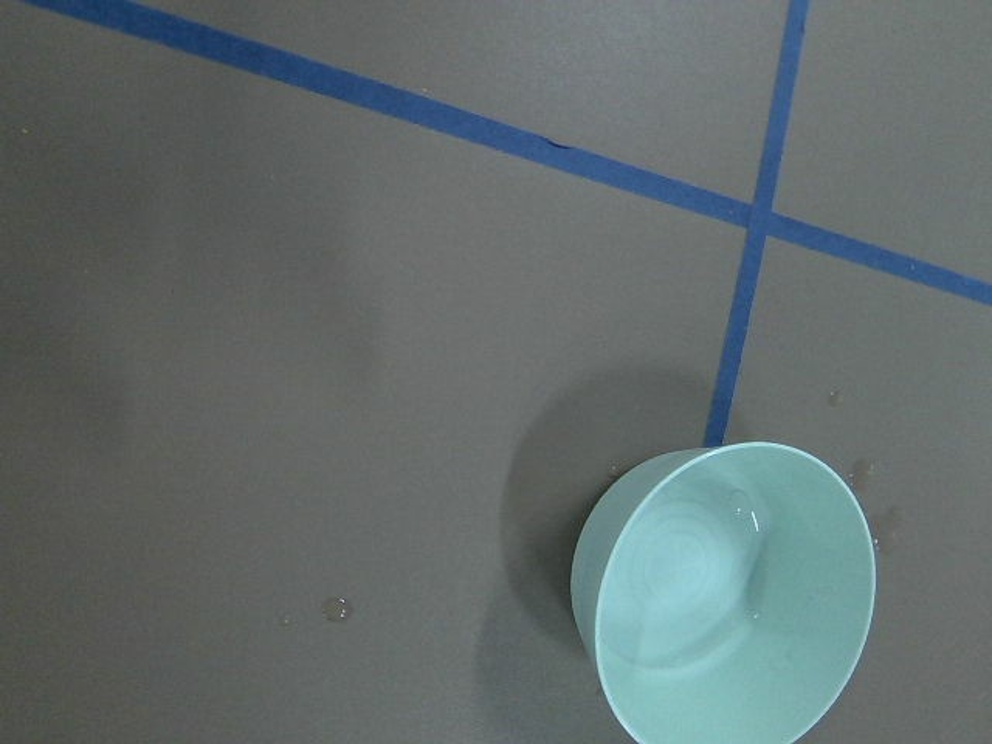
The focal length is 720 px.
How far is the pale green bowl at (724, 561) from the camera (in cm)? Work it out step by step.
Real size ≈ 11.6 cm
Edge pixels: (572, 592), (873, 592)
Size in the image = 873 - 572 = 301 px
Distance from the camera = focal length × real size / size in the image = 720 × 11.6 / 301 = 27.7 cm
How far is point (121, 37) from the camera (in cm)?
22.1
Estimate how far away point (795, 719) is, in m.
0.271
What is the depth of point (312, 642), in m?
0.252
